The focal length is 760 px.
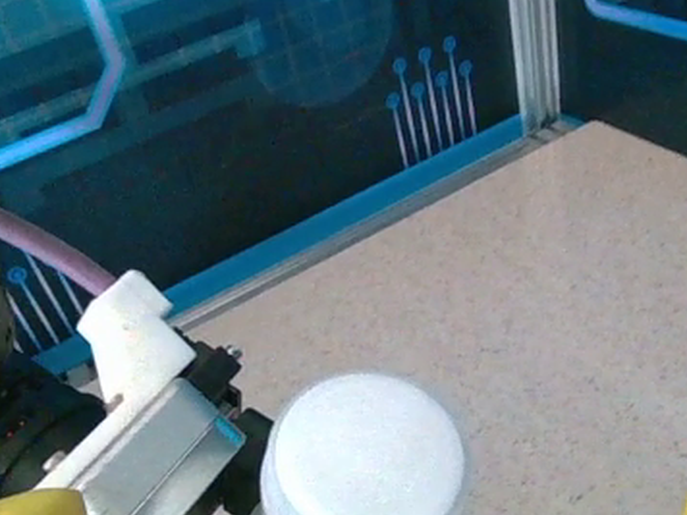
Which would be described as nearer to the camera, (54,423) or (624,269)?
(54,423)

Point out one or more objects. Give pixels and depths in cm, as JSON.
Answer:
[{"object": "cap", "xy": [340, 479], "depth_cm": 14.0}]

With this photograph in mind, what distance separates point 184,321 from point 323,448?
0.704m

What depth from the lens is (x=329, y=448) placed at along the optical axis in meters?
0.144

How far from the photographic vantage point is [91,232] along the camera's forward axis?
0.799 m

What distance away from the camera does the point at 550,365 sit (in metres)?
0.643

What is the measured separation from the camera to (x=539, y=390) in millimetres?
623

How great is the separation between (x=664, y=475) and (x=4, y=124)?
2.102ft

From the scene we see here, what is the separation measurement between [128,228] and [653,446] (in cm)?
55.7

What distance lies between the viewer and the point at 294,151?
34.45 inches

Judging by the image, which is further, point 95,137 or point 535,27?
point 535,27

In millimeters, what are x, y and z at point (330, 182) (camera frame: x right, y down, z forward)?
(-14, -91, 917)

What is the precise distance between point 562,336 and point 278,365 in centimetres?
26.3

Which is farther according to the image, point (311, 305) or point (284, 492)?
point (311, 305)

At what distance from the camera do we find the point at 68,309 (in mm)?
823

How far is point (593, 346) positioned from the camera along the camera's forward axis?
649 millimetres

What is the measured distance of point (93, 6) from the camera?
0.705m

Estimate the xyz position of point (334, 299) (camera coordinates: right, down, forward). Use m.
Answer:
(-0.008, 0.043, 0.778)
